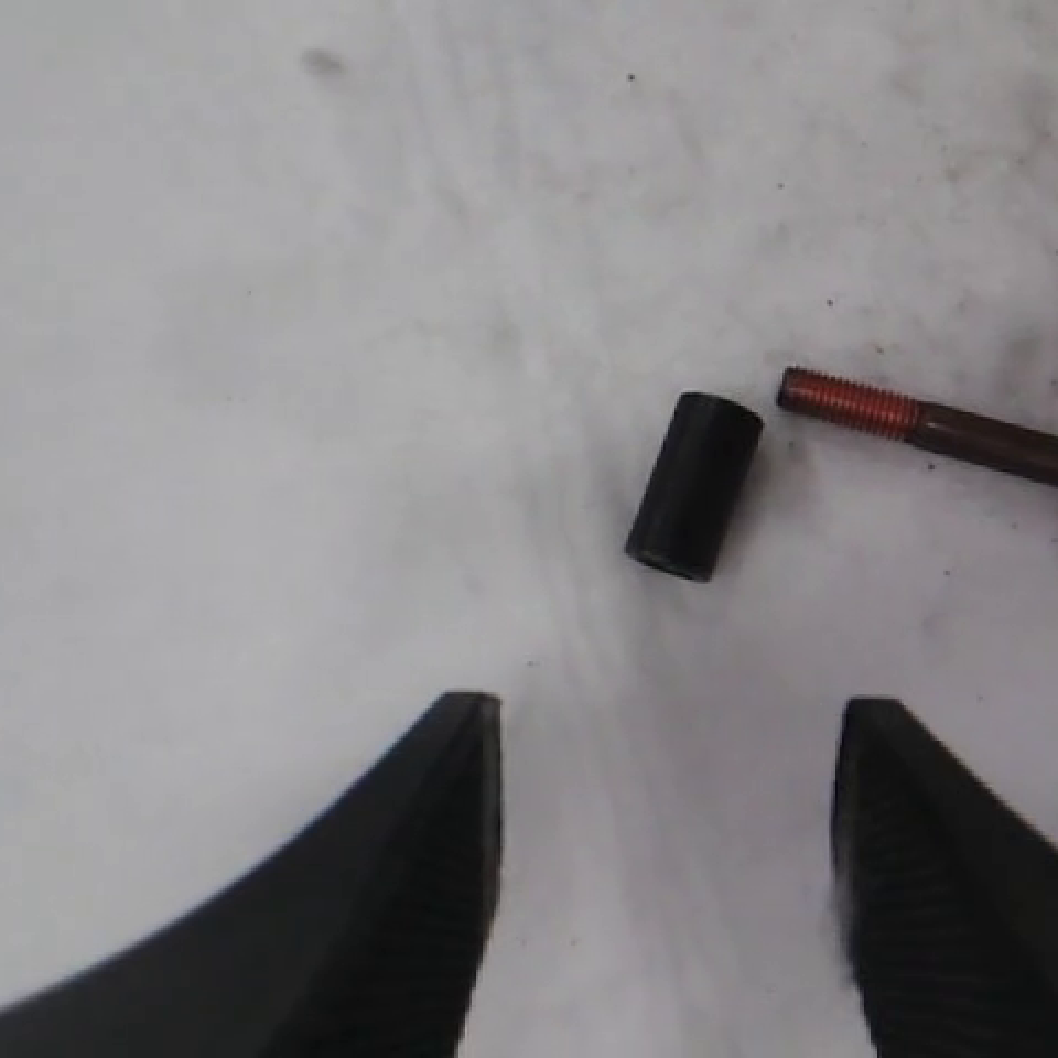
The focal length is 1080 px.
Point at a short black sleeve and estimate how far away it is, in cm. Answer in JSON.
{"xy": [695, 488], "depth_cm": 20.2}
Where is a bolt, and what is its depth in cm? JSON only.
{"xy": [966, 441], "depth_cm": 21.1}
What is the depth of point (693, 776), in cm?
20.9
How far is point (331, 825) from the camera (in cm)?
8.7
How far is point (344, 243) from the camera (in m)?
0.223
